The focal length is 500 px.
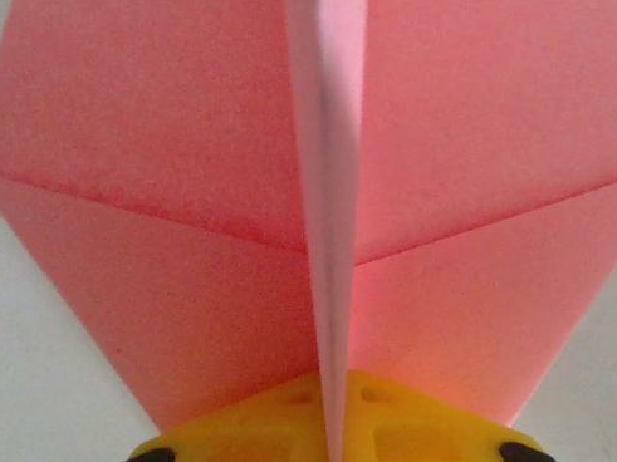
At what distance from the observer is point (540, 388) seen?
120mm

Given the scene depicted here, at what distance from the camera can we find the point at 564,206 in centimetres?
10.2

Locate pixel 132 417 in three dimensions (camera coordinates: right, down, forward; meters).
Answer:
(-0.039, 0.042, 0.113)

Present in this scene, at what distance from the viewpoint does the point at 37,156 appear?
0.097 metres

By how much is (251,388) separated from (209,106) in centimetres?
5.5

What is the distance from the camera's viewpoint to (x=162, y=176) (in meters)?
0.096

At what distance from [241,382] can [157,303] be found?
22 millimetres

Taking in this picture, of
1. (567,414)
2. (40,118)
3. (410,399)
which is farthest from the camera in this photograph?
(567,414)

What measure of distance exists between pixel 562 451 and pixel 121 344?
4.32 inches

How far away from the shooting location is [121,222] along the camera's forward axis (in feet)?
0.316

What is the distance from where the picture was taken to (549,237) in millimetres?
102

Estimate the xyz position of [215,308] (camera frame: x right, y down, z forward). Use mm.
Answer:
(-18, 15, 95)

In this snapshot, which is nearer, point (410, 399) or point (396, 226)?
point (410, 399)

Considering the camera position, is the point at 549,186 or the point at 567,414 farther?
the point at 567,414

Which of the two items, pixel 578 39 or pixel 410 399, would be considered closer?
pixel 410 399

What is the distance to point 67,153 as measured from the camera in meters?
0.097

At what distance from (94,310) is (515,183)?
88mm

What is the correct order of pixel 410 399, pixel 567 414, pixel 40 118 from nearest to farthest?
pixel 410 399 < pixel 40 118 < pixel 567 414

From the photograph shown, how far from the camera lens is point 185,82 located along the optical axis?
93mm

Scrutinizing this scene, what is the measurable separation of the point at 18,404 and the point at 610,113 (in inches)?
5.67

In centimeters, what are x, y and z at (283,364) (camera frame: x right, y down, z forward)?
(-0.5, 2.6, 9.6)

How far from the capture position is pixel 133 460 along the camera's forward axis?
0.064 metres
